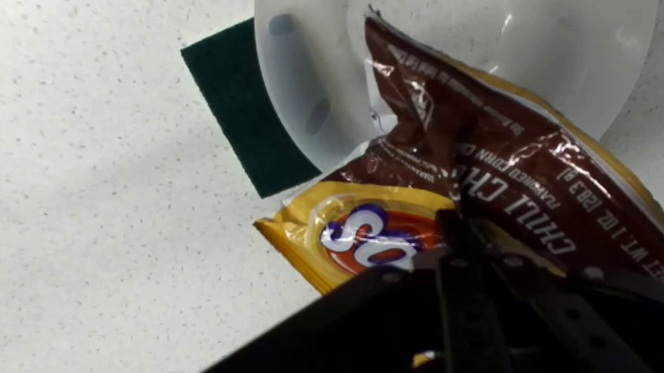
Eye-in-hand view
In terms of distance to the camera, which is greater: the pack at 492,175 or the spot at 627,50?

spot at 627,50

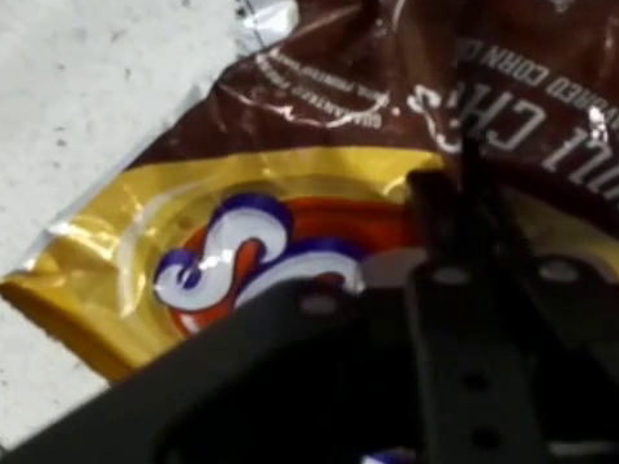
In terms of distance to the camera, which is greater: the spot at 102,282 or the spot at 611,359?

spot at 102,282

